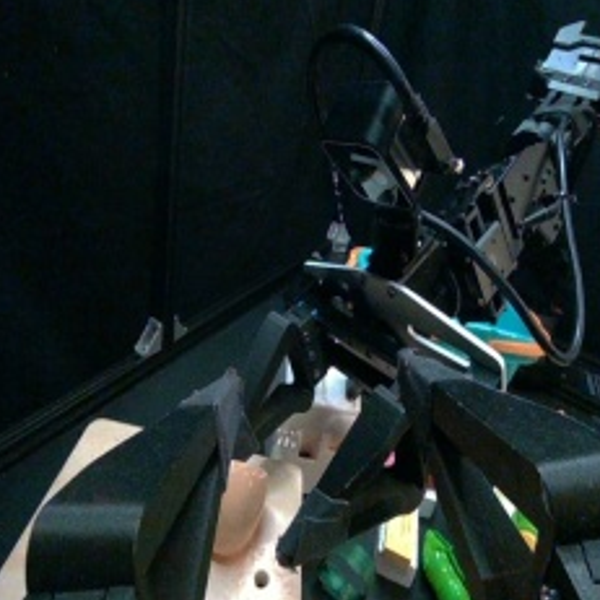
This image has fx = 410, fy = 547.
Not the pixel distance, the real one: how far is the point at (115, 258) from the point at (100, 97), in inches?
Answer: about 4.8 in
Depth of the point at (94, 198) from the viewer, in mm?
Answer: about 410 mm
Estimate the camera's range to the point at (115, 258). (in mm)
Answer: about 445 mm
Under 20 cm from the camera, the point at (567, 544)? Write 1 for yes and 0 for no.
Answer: 1
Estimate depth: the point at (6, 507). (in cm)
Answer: about 33.2 cm
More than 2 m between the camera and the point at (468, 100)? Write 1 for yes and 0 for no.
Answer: 0
